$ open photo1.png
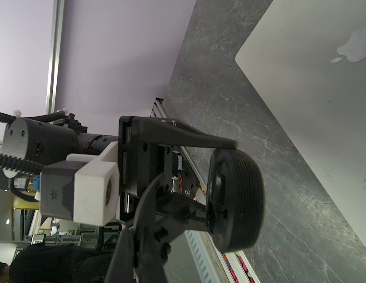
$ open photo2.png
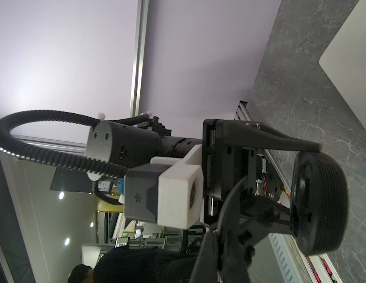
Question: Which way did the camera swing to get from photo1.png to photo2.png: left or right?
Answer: left

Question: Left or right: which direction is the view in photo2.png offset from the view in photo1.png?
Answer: left

